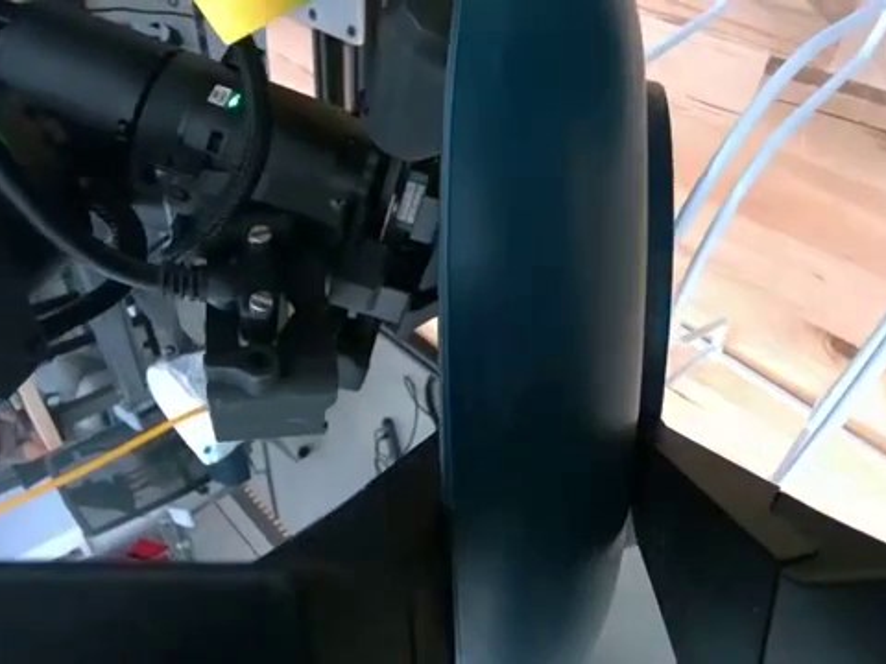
**Any dish in view? Format: JSON**
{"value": true}

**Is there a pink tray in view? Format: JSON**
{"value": false}

**What's the left-right separation from the fingertips to the rack at (872, 277)? In millimeters, please. Format: JSON Use signs: + is right.**
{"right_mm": 198}

